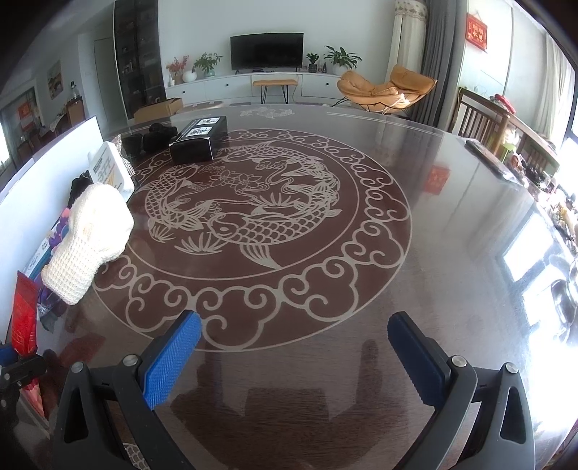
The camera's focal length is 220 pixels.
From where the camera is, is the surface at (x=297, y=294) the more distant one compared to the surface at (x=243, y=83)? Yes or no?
no
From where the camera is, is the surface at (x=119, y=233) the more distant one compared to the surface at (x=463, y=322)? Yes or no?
yes
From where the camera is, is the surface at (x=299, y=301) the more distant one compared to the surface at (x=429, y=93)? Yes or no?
no
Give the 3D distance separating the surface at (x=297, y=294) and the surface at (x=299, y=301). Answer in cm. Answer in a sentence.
The distance is about 0.6 centimeters.
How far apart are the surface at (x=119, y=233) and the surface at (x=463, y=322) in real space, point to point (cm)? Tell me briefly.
roughly 29.3 centimeters
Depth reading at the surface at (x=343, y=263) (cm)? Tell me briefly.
About 16.0 centimeters from the camera.
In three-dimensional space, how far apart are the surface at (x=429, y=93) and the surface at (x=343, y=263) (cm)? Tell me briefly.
~260.5 centimeters
